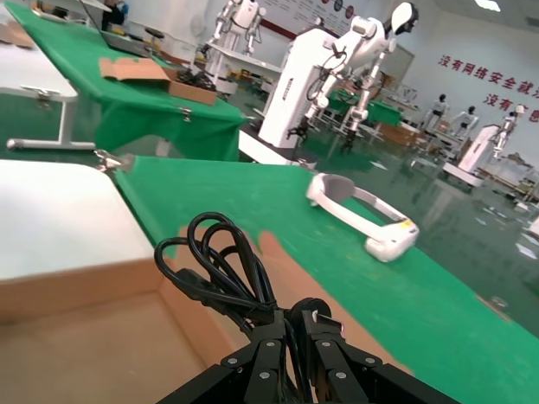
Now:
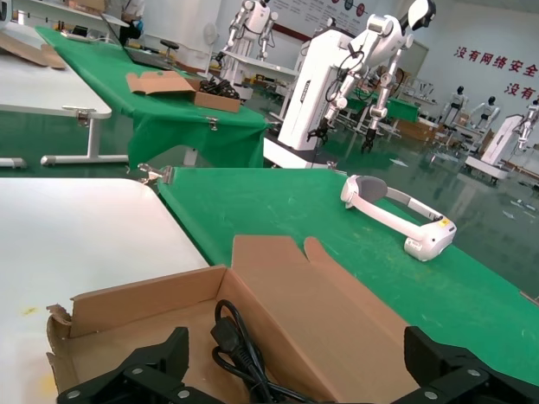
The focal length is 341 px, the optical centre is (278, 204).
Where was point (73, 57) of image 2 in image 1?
[43, 37]
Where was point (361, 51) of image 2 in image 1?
[344, 52]
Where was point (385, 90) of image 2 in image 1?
[366, 92]
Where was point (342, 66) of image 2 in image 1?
[324, 65]
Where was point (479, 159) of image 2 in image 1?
[456, 166]
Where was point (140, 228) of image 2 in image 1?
[89, 216]
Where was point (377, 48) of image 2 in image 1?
[360, 50]
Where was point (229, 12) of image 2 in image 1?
[218, 4]
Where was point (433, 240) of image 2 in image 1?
[394, 241]
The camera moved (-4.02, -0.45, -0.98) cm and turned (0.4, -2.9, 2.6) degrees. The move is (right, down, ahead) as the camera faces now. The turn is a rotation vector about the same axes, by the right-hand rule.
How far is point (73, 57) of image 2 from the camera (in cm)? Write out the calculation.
Same point in image 1: (43, 37)
Lens distortion: small
With the camera's turn undone = (43, 37) rotated by (-0.4, 2.9, -2.6) degrees = (61, 55)
Disparity in x = 61 − 73 = -12 px
Pixels from centre = 61 − 278 = -217 px
Depth = (focal length × move right − pixels from centre × move ahead) ÷ disparity = (341 × (-4.02) − (-217) × (-0.98)) ÷ (-12) = (-1370.82 − 212.66) ÷ (-12) = -1583.48 ÷ (-12) = 132.0 cm
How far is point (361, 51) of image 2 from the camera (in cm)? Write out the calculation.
Same point in image 1: (344, 52)
Lens distortion: small
With the camera's turn undone = (344, 52) rotated by (-0.4, 2.9, -2.6) degrees = (355, 50)
Disparity in x = 355 − 361 = -6 px, too small to triangulate
Depth ≈ 213.2 cm
